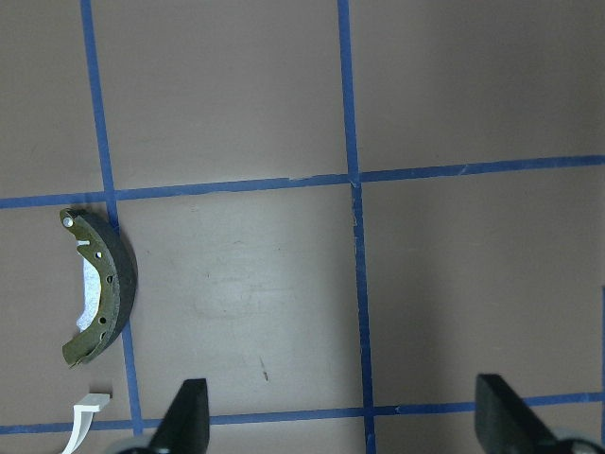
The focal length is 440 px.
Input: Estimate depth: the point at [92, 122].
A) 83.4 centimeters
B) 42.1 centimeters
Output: B)
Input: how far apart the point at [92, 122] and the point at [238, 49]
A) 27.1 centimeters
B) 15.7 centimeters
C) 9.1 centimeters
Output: B)
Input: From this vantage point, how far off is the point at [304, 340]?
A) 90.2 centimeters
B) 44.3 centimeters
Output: B)
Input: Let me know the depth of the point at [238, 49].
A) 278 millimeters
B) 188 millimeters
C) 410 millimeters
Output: C)
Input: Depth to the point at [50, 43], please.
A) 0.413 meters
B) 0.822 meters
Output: A)
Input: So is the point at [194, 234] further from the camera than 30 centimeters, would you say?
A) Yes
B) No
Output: A)
